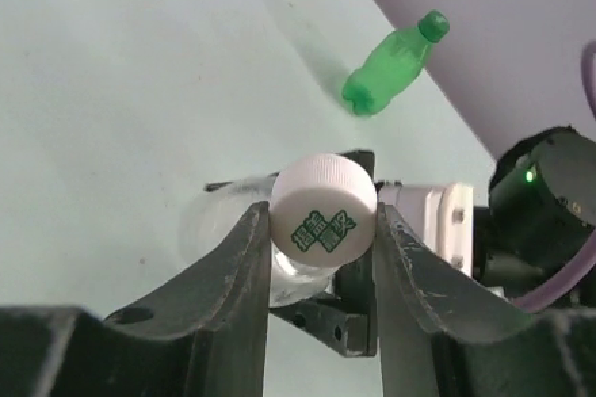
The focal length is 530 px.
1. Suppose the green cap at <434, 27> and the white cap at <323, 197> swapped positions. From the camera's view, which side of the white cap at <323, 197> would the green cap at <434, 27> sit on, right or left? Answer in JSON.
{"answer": "left"}
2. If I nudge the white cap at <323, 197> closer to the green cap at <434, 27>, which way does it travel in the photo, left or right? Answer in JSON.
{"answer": "right"}
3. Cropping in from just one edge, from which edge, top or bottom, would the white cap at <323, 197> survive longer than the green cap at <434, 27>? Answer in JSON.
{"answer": "top"}
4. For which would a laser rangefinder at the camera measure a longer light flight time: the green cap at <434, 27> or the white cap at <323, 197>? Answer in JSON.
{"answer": "the green cap"}
